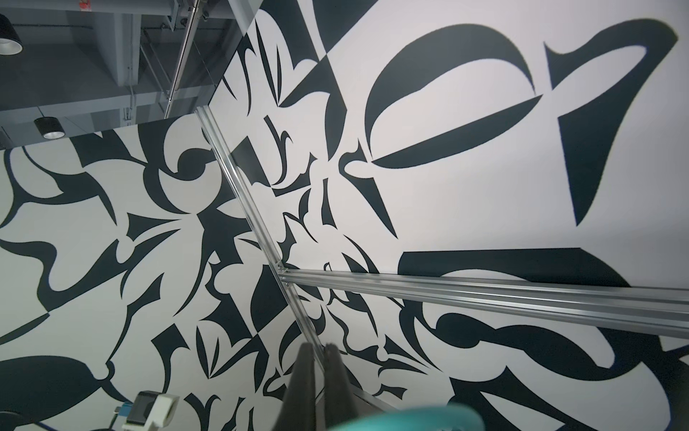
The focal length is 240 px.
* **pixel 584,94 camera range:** 22 centimetres
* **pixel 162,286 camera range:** 60 centimetres
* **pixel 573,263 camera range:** 28 centimetres
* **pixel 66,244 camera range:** 50 centimetres
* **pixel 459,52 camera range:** 27 centimetres
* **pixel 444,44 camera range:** 27 centimetres
